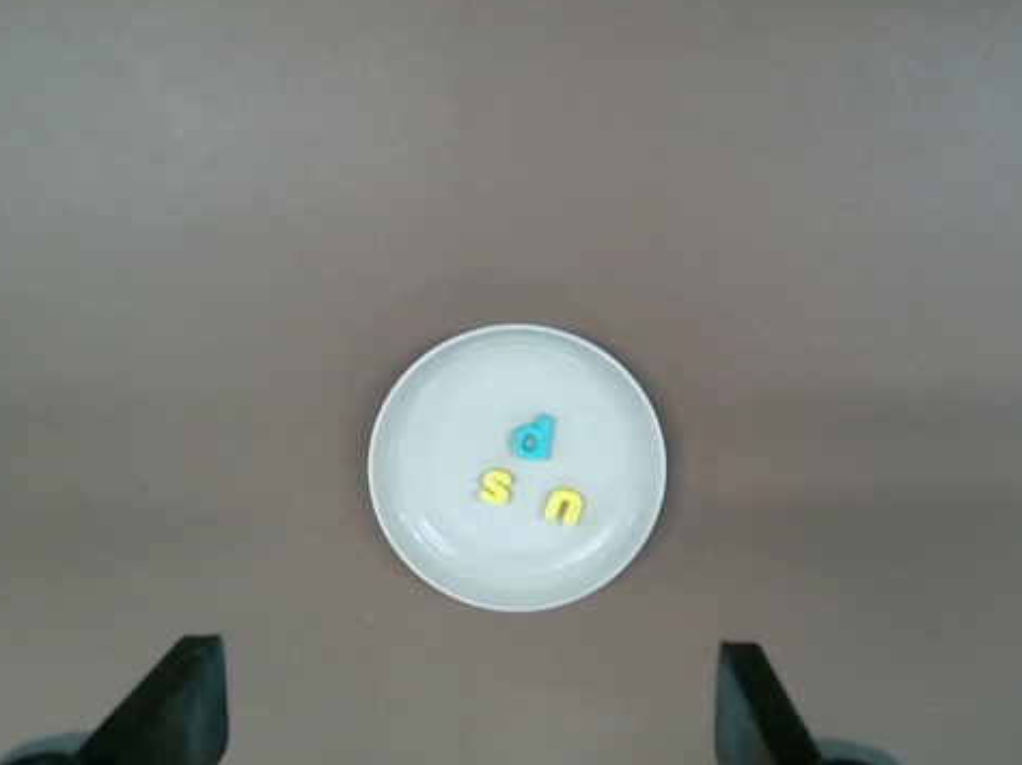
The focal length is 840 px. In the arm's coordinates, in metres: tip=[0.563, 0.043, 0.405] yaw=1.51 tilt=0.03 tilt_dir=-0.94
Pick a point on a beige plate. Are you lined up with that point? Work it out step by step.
Beige plate: at (421, 526)
Spot straight below the gripper: (525, 365)
Gap right in the picture: about -0.073 m
Gap up in the picture: about -0.114 m
Picture right, in the arm's axes = (cos(yaw), sin(yaw)) = (cos(1.51), sin(1.51)) = (0.061, 0.998)
Picture up, in the arm's axes = (-sin(yaw), cos(yaw)) = (-0.998, 0.061)
Move = gap right * picture right + gap up * picture up = -0.073 * (0.061, 0.998) + (-0.114) * (-0.998, 0.061) = (0.109, -0.080) m
Target = tip + move = (0.563, 0.043) + (0.109, -0.080) = (0.672, -0.037) m
Distance to move = sqrt(0.109^2 + (-0.080)^2) = 0.135 m
Lined up (within 0.02 m)? 0.135 >= 0.02, so no
